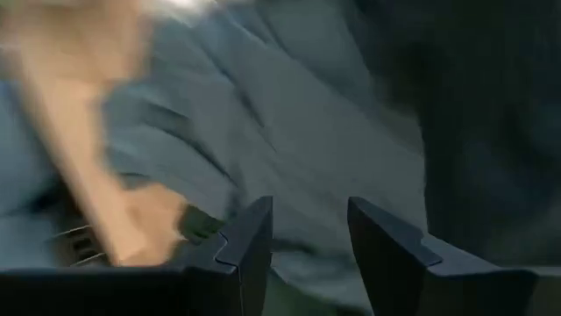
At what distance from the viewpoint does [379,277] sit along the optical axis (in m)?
0.08

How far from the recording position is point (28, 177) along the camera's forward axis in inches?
15.85

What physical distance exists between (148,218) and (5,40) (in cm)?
33.8

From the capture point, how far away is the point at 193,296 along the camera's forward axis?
3.7 cm

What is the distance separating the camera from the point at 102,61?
0.38 metres

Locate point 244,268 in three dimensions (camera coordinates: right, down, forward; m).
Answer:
(-0.008, 0.024, 0.061)

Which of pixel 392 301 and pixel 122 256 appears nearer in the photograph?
pixel 392 301

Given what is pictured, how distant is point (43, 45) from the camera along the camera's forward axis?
1.300ft

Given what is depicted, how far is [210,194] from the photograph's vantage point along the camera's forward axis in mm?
348

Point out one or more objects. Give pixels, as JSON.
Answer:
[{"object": "grey cloth", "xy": [289, 114]}]

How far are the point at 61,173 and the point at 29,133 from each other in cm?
7.9

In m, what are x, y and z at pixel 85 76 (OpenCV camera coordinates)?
(-0.269, -0.113, 0.384)

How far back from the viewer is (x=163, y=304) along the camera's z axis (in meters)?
0.04

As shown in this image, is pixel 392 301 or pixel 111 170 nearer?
pixel 392 301

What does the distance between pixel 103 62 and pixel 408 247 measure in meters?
0.44

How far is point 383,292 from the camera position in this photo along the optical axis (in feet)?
0.25

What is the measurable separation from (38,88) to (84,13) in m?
0.12
